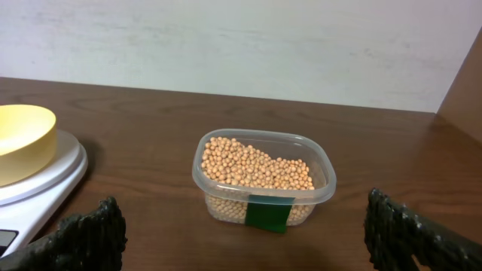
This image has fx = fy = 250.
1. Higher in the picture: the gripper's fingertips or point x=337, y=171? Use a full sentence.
Point x=337, y=171 is higher in the picture.
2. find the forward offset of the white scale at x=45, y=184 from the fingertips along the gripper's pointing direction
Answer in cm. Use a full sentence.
For the fingertips to be even with the white scale at x=45, y=184, the arm must advance 15.2 centimeters.
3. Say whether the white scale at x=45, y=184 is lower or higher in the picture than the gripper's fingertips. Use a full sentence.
The white scale at x=45, y=184 is higher in the picture.
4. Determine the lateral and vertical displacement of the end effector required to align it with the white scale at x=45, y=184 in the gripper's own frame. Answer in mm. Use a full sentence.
The alignment correction needed for the white scale at x=45, y=184 in the gripper frame is 219 millimeters to the left and 95 millimeters down.
